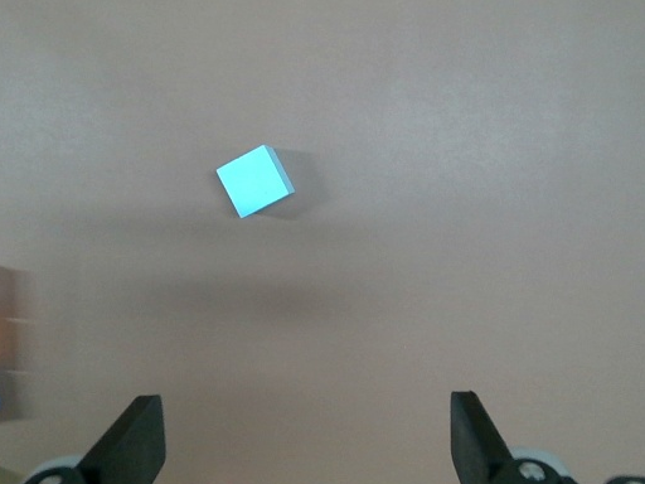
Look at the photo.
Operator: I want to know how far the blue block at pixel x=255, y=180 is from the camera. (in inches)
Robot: About 20.4 inches
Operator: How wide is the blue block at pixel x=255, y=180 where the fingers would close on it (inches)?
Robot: About 2.5 inches
